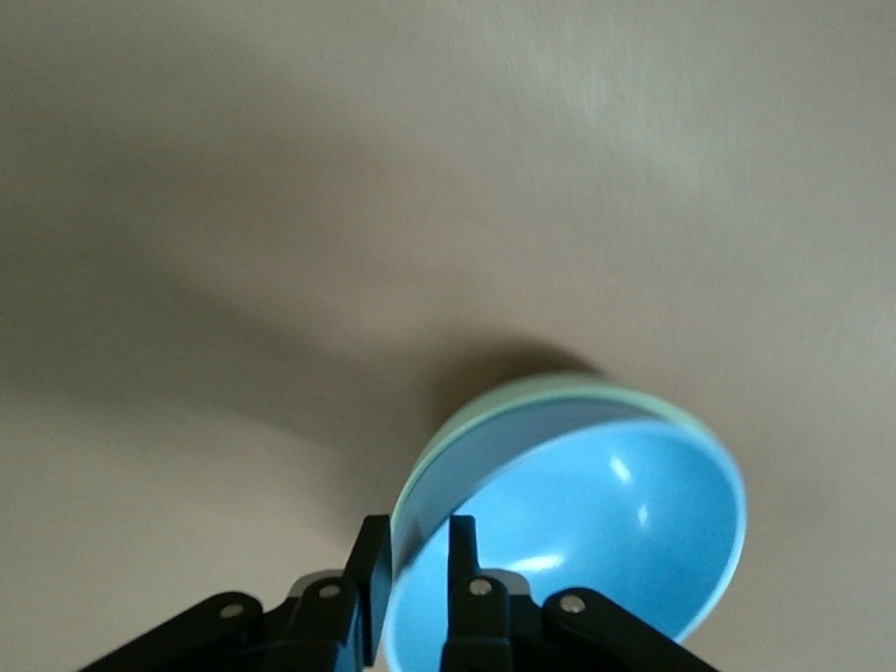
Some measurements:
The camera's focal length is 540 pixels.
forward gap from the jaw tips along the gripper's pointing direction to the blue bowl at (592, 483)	7.7 cm
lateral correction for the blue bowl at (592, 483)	Right
